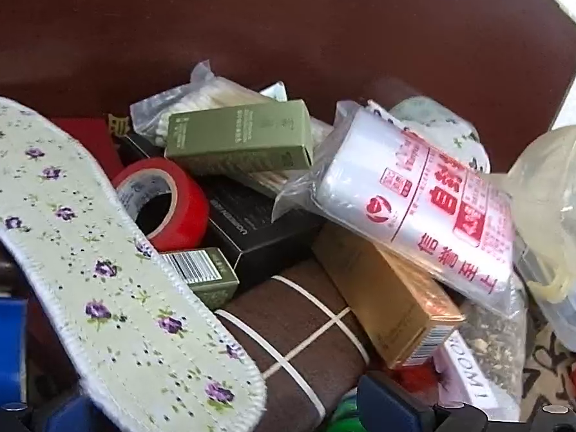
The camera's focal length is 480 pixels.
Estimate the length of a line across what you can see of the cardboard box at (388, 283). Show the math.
Actual span ≈ 3.3 cm
Edge pixels: (353, 311), (412, 265)
Apparent span = √((412 − 353)² + (311 − 265)²) = 75 px
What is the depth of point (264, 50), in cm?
29.0
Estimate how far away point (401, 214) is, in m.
0.19
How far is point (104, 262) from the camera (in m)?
0.17
